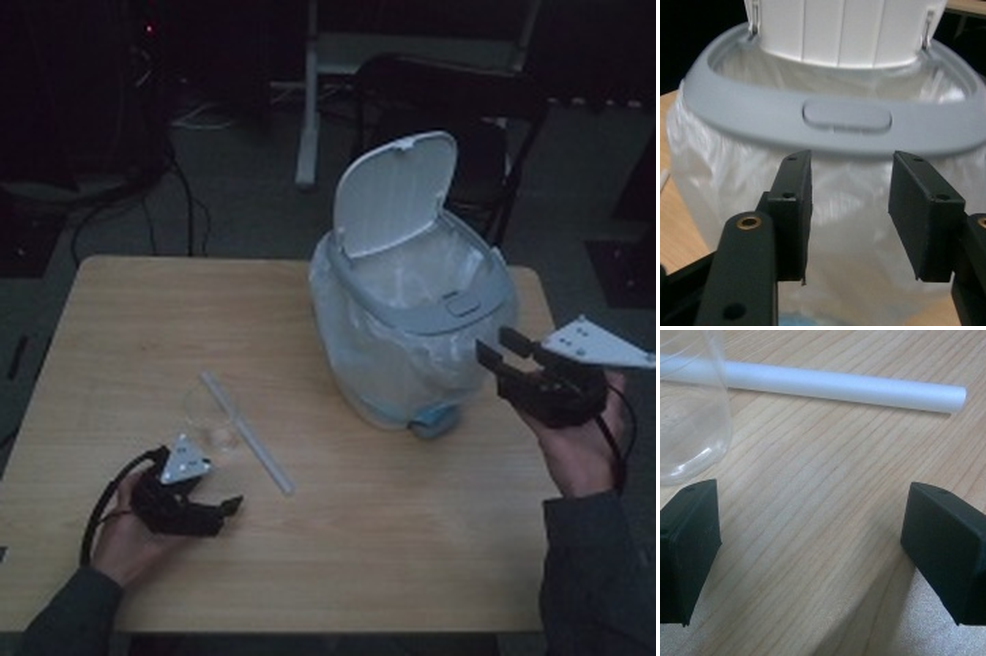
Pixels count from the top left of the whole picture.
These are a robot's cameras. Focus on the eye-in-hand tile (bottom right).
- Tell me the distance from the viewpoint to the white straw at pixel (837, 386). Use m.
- Roughly 0.132 metres.
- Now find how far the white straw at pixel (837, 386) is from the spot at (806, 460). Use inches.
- Roughly 1.5 inches.
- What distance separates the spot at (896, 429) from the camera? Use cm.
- Roughly 13.5 centimetres.
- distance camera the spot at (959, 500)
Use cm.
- Roughly 8.3 centimetres.
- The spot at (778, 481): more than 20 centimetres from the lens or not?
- No.
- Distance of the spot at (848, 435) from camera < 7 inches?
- Yes.
